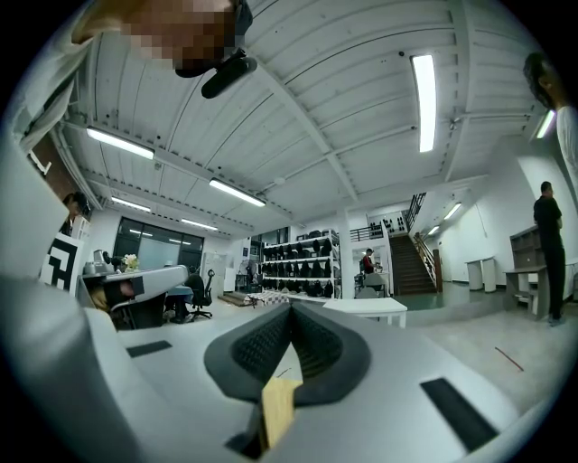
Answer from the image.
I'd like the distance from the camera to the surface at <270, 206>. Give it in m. 3.457
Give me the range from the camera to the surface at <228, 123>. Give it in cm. 141.7
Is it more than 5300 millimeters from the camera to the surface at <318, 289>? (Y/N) N
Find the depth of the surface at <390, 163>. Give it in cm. 197.2
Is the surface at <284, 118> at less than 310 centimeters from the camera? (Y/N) Y
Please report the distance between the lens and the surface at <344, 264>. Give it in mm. 2879
